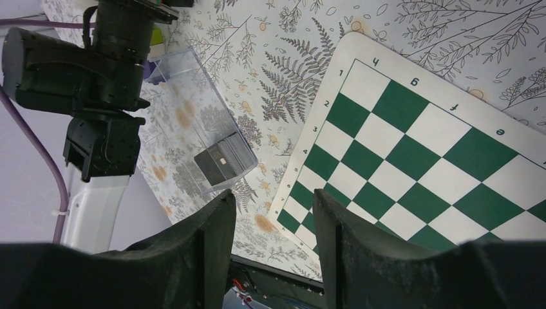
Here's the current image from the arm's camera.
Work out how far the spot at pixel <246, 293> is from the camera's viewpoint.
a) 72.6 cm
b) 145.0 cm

a

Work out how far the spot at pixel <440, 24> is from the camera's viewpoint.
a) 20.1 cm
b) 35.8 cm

a

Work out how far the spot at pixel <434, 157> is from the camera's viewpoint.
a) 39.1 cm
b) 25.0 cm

b

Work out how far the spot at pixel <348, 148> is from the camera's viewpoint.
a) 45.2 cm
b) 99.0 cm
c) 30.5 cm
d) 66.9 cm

c

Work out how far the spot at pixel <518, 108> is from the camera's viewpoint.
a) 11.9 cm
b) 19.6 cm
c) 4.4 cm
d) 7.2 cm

b

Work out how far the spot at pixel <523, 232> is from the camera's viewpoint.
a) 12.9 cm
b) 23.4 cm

b

